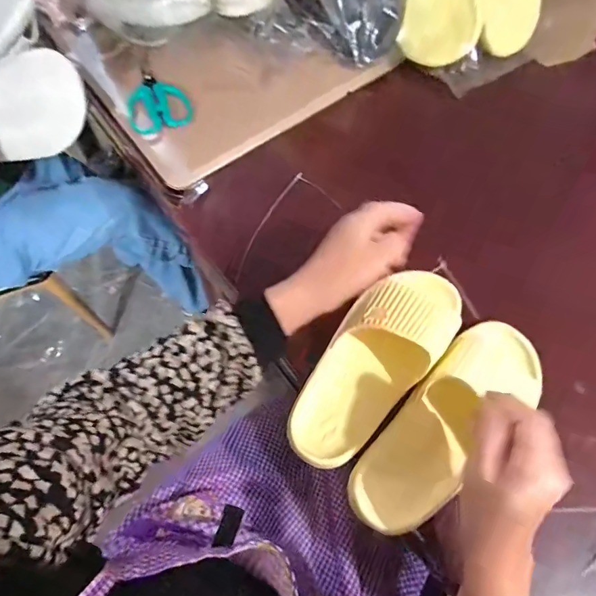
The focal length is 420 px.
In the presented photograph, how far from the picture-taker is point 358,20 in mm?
638

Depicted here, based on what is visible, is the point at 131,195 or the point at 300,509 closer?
the point at 300,509

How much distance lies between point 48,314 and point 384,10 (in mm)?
1176

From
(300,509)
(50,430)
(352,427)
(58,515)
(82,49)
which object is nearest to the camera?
(58,515)

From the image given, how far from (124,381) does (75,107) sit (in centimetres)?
40.9

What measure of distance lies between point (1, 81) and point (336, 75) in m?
0.457

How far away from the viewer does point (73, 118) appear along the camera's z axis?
1.823ft

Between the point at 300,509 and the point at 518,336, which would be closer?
the point at 518,336

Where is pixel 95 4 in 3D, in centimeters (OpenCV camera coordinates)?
(-27.6, -39.2, 60.8)

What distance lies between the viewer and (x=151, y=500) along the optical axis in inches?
20.16

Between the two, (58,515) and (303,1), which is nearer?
(58,515)

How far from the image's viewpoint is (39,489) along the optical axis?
22.3 centimetres

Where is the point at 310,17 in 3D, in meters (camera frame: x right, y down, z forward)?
(0.014, -0.383, 0.638)

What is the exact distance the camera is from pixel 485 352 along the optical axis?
1.520 feet

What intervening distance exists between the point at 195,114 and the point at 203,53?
0.319 ft

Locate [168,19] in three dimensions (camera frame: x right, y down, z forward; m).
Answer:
(-0.154, -0.323, 0.533)

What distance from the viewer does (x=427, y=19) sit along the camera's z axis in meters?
0.630

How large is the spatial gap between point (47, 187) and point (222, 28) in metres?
0.461

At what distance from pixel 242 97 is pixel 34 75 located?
0.865 ft

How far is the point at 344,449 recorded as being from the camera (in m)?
0.412

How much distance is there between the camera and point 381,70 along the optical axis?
0.683 metres

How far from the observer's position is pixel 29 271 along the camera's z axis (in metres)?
0.831

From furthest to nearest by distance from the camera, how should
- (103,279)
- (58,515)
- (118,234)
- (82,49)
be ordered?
(103,279) > (118,234) > (82,49) > (58,515)
